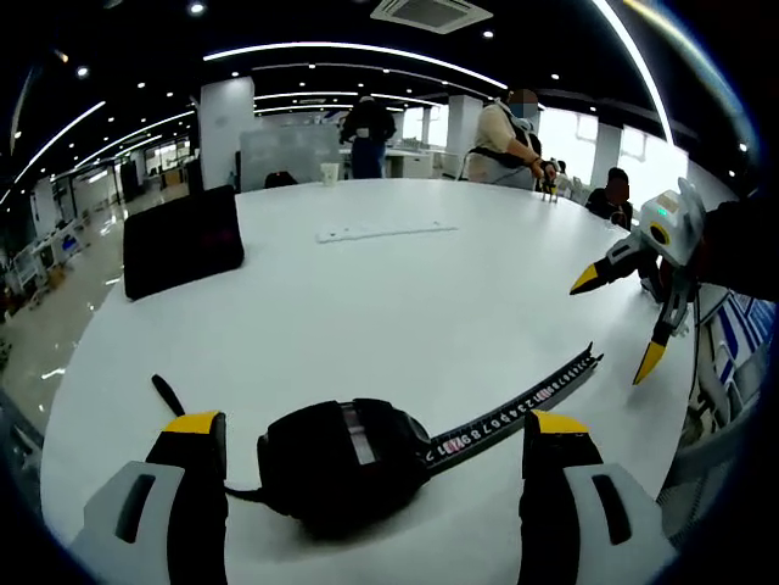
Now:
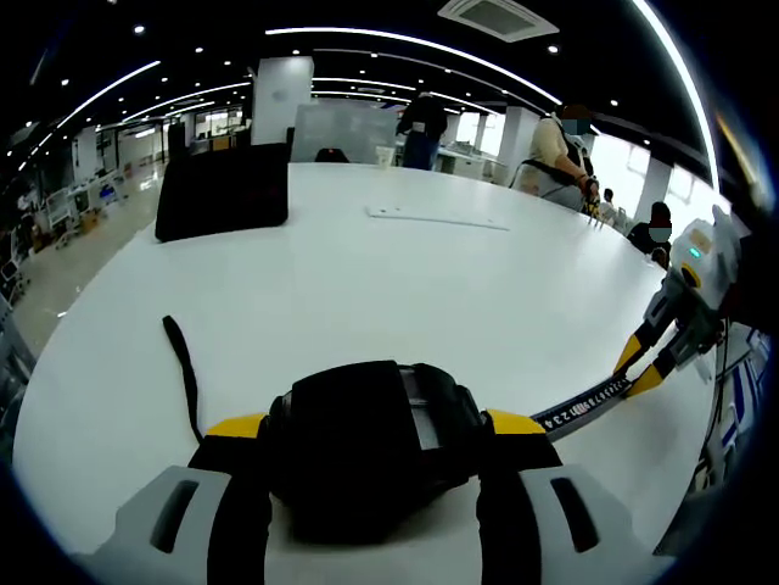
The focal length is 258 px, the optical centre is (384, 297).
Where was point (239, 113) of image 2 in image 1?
[186, 143]
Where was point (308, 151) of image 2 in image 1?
[257, 173]
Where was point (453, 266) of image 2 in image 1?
[407, 279]
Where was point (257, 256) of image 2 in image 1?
[224, 303]
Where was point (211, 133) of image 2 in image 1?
[162, 167]
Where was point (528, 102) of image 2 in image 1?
[470, 90]
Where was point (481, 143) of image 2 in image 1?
[428, 136]
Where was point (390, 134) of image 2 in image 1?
[334, 146]
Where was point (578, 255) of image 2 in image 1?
[533, 238]
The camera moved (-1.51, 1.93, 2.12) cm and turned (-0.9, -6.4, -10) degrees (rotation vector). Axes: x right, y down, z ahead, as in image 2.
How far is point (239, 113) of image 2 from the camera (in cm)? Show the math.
In image 1: (186, 143)
Lens distortion: too large to triangulate
Depth ≈ 362.1 cm
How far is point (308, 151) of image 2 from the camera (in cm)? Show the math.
In image 1: (257, 173)
Lens distortion: too large to triangulate
Depth ≈ 94.8 cm
